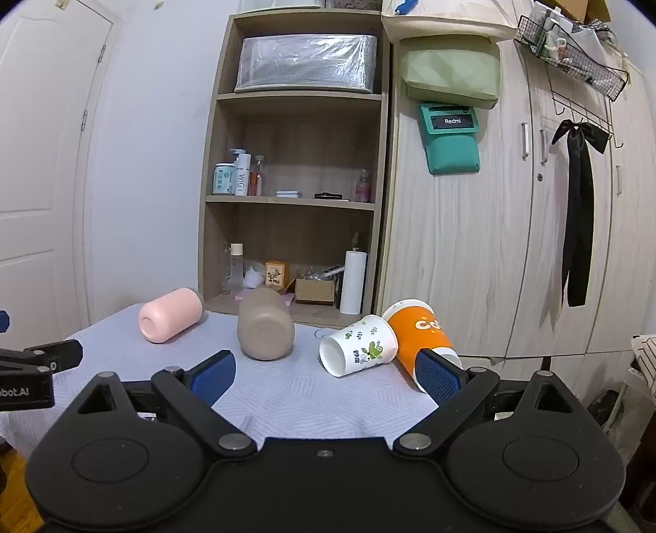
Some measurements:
Question: Give the depth of pixel (191,169) relative to the camera.
Answer: 108.7 cm.

Question: Give me the direct distance from pixel (191,169) to pixel (92,334).
Answer: 91.0 cm.

Question: Tell me how far into the scene pixel (92,334) sits, measured from the camera.
Answer: 37.7 cm.

